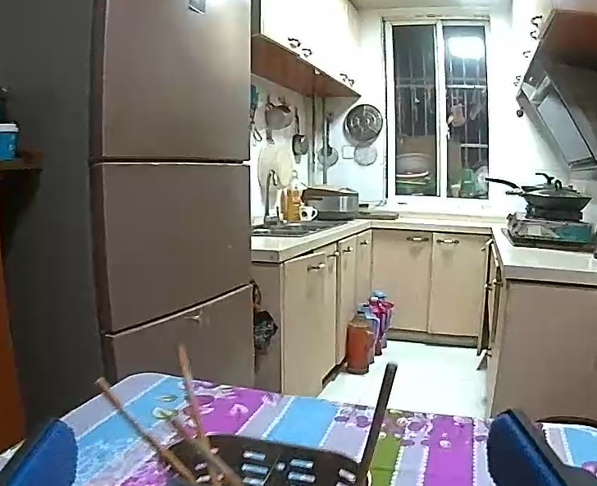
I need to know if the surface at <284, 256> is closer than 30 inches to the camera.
no
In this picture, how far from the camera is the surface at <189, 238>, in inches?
approx. 46 inches
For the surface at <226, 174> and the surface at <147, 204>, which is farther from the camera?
the surface at <226, 174>
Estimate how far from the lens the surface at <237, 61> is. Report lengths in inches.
approx. 52 inches
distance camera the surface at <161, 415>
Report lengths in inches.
approx. 27 inches
